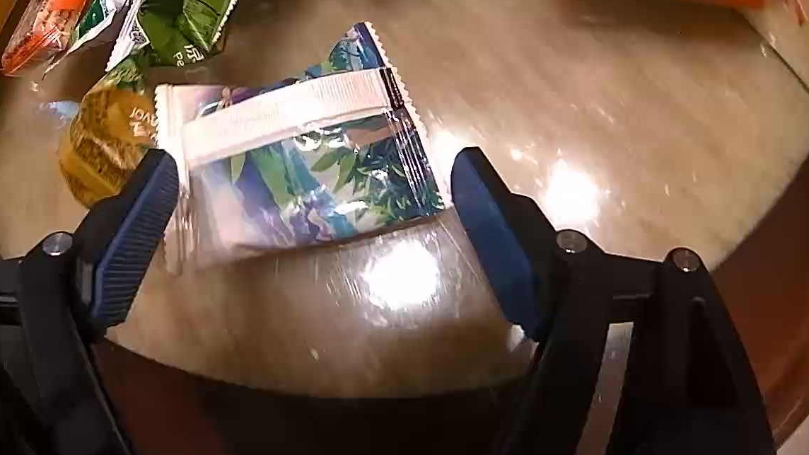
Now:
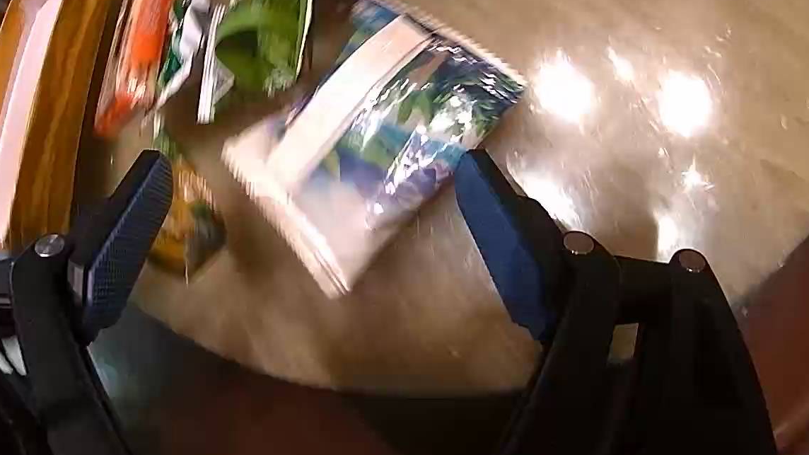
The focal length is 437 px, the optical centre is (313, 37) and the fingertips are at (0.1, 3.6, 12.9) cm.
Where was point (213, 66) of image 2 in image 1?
[132, 26]
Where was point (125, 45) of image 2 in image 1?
out of view
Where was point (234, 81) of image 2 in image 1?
[148, 43]
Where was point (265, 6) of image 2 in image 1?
out of view
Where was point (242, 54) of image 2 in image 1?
[163, 21]
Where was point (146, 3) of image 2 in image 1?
out of view
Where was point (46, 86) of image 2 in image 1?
out of view
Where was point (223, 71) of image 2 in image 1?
[140, 33]
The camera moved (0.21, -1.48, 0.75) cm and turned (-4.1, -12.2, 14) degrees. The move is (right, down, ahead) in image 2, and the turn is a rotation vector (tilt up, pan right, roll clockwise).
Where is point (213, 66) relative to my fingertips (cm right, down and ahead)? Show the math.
In image 1: (132, 26)
Lens distortion: small
With the camera's turn undone = (132, 26) rotated by (4.1, 12.2, -14) degrees = (231, 27)
Shift in y = 27 − 66 = -39 px
Pixels from centre = 27 − 37 = -10 px
Depth = (focal length × move down − pixels from centre × move ahead) ÷ shift = (437 × (-1.48) − (-10) × 0.75) ÷ (-39) = (-646.76 − (-7.5)) ÷ (-39) = -639.26 ÷ (-39) = 16.4 cm
Right of the camera = (x − centre x) × depth ÷ focal length = (213 − 313) × 16.4 ÷ 437 = -3.8 cm
Down from the camera = (y − centre y) × depth ÷ focal length = (66 − 37) × 16.4 ÷ 437 = 1.1 cm
From the fingertips = (right, down, depth) − fingertips = (-3.8, 1.1, 16.4) − (0.1, 3.6, 12.9) = (-3.9, -2.5, 3.5) cm
Between the fingers? no
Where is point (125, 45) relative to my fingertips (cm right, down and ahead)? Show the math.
In image 1: out of view, so can't triangulate
Estimated depth ≈ 20.0 cm
Right of the camera ≈ -9.2 cm
Down from the camera ≈ 0.4 cm
From the fingertips = (right, down, depth) − fingertips = (-9.2, 0.4, 20.0) − (0.1, 3.6, 12.9) = (-9.3, -3.2, 7.1) cm
Between the fingers? no
